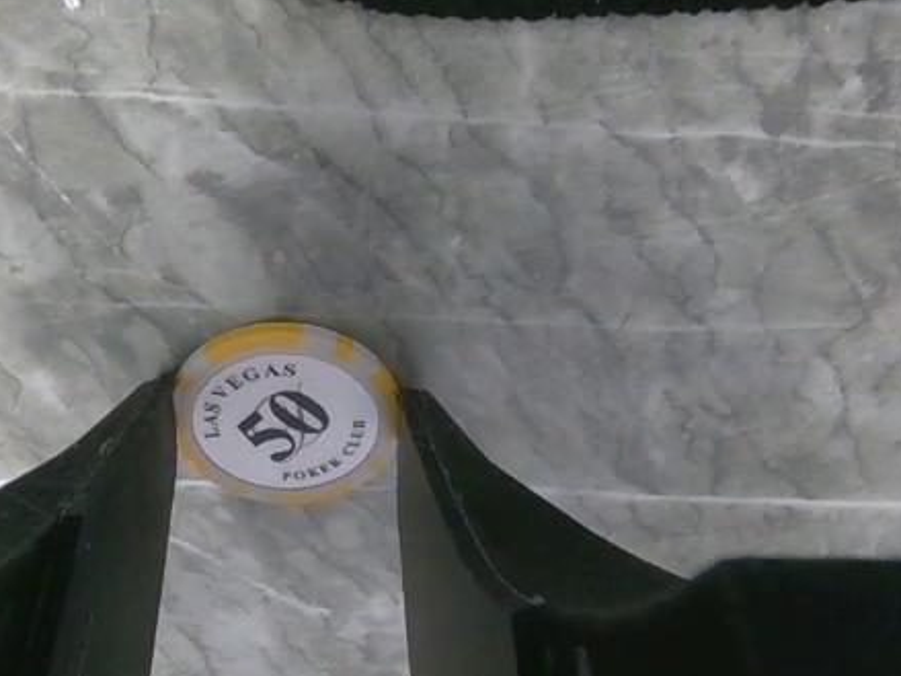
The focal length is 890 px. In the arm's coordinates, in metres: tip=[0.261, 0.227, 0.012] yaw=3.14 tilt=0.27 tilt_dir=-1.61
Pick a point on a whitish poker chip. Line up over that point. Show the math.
Whitish poker chip: pixel (288, 397)
Spot straight below the gripper: (285, 403)
Gap right in the picture ≈ 0.000 m
Gap up in the picture ≈ 0.002 m
Picture right, in the arm's axes = (cos(yaw), sin(yaw)) = (cos(3.14), sin(3.14)) = (-1.000, 0.002)
Picture up, in the arm's axes = (-sin(yaw), cos(yaw)) = (-0.002, -1.000)
Move = gap right × picture right + gap up × picture up = 0.000 × (-1.000, 0.002) + 0.002 × (-0.002, -1.000) = (0.000, -0.002) m
Target = tip + move = (0.261, 0.227) + (0.000, -0.002) = (0.261, 0.225) m
Length of the move = √(0.000² + (-0.002)²) = 0.002 m
Lined up to begin with (within 0.02 m)? 0.002 < 0.02, so yes
